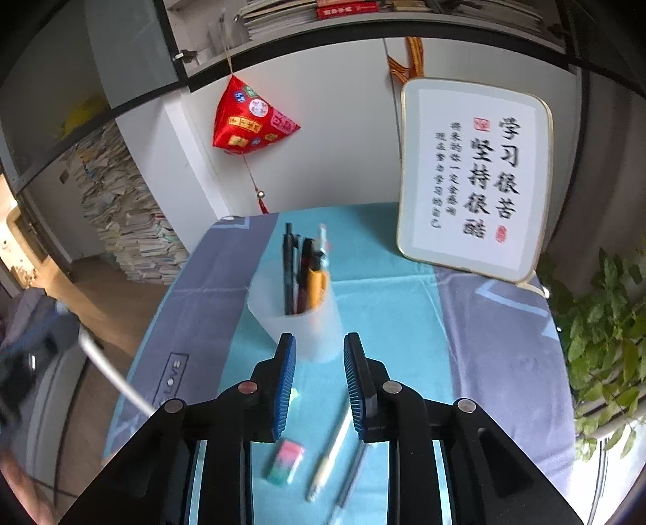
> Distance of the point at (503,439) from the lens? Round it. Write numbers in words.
five centimetres
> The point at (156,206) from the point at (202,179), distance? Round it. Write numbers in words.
thirty-nine centimetres
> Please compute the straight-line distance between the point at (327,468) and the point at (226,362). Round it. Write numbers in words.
seventeen centimetres
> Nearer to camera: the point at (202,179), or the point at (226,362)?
the point at (226,362)
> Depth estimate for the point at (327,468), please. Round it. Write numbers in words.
seventeen centimetres
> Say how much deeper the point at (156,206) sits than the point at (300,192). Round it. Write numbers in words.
seventeen centimetres
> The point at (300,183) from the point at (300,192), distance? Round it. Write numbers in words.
three centimetres
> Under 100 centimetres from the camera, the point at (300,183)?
yes
